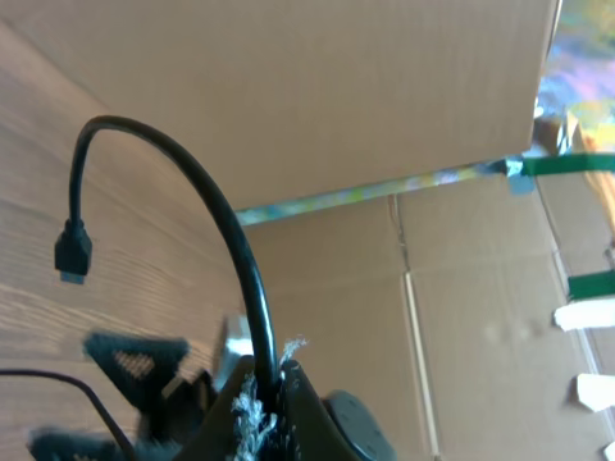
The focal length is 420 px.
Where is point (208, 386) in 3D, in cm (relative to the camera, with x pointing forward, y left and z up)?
(32.4, 7.9, -12.3)

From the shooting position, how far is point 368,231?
42.42 inches

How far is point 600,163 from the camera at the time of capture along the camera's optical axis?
1005 millimetres

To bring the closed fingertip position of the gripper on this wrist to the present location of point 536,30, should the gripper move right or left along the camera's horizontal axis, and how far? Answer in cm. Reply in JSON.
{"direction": "right", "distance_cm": 36.1}

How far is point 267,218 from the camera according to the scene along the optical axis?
1178 millimetres

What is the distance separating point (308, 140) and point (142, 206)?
0.37 metres

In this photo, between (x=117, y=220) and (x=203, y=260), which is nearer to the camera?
(x=117, y=220)

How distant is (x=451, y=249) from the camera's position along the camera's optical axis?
1005 millimetres

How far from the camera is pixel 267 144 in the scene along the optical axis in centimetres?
89.0

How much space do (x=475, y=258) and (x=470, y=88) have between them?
0.39 metres

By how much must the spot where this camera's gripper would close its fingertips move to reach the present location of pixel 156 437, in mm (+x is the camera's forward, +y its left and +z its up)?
(210, 106, -123)

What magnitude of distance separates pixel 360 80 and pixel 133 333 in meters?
0.60

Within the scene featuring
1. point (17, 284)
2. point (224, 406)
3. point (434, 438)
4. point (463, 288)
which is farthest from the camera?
point (463, 288)

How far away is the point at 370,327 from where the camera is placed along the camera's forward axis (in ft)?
3.22

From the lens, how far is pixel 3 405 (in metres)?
0.47

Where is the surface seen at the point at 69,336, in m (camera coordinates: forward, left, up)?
(0.582, 0.349, -0.155)

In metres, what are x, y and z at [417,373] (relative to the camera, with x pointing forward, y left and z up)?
(0.920, -0.235, -0.310)

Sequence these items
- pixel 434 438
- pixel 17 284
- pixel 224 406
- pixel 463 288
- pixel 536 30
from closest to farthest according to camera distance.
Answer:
pixel 224 406, pixel 17 284, pixel 536 30, pixel 434 438, pixel 463 288

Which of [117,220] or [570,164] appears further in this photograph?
[570,164]

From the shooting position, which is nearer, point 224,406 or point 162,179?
point 224,406

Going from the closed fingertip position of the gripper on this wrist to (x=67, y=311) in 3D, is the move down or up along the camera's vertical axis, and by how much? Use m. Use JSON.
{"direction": "down", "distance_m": 0.086}

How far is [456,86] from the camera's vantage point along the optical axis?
0.77 meters

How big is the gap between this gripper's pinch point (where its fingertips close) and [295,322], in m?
0.97

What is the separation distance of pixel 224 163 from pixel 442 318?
60.1cm

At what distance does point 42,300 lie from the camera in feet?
1.81

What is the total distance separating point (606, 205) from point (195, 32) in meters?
0.93

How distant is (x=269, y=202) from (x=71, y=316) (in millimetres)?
618
